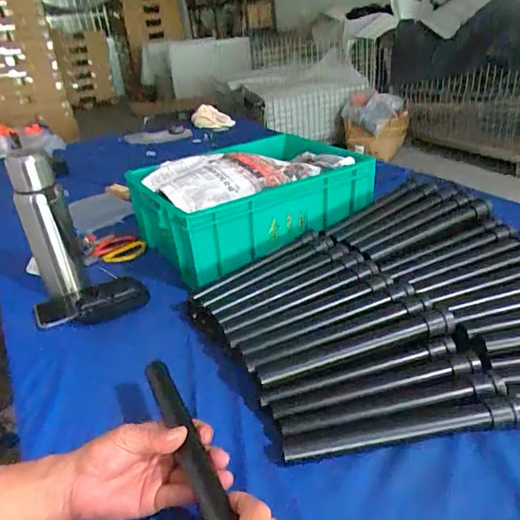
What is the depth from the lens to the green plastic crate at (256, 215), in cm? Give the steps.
Opposite edges: (139, 230), (375, 172)
Actual size parallel to the image plane ~ 47.6 cm
Apparent size = sqrt((375 - 139)**2 + (230 - 172)**2) = 243 px
Focal length ~ 450 px
Distance = focal length * actual size / apparent size = 450 * 47.6 / 243 = 88.1 cm
